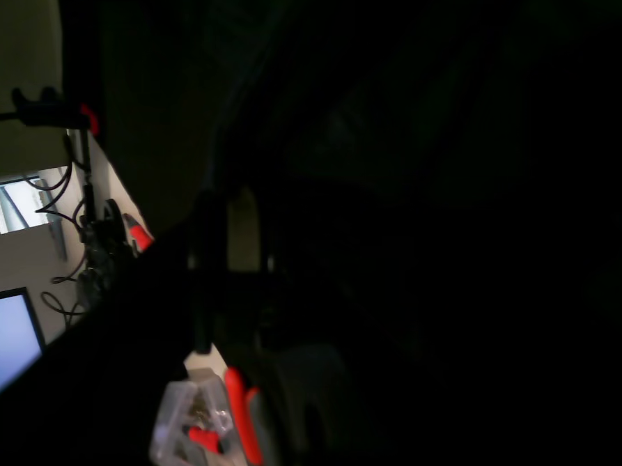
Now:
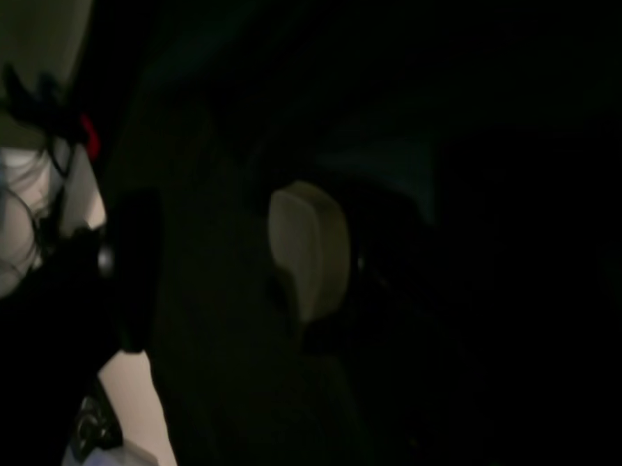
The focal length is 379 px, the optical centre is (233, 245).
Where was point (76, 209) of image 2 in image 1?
[102, 193]
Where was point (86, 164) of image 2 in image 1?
[95, 146]
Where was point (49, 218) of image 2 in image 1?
[86, 213]
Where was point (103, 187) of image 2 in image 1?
[106, 149]
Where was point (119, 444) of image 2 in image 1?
[178, 374]
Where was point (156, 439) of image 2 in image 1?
hidden
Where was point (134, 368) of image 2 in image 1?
hidden
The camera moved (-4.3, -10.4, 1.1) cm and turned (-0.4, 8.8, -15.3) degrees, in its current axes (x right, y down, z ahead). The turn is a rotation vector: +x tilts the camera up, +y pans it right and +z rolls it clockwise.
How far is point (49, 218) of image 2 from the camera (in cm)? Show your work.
Same point in image 1: (86, 213)
Lens distortion: small
Without the rotation = (86, 213) rotated by (0.4, -8.8, 15.3) degrees = (30, 159)
Shift in y = 159 - 218 = -59 px
Pixels from centre = 159 - 245 = -86 px
Depth = (focal length * move down - pixels from centre * move ahead) / shift = (379 * (-10.4) - (-86) * 1.1) / (-59) = (-3941.6 - (-94.6)) / (-59) = -3847 / (-59) = 65.2 cm
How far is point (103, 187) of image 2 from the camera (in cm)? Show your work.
Same point in image 1: (106, 149)
Lens distortion: small
Without the rotation = (106, 149) rotated by (0.4, -8.8, 15.3) degrees = (71, 100)
Shift in y = 100 - 187 = -87 px
Pixels from centre = 100 - 245 = -145 px
Depth = (focal length * move down - pixels from centre * move ahead) / shift = (379 * (-10.4) - (-145) * 1.1) / (-87) = (-3941.6 - (-159.5)) / (-87) = -3782.1 / (-87) = 43.5 cm
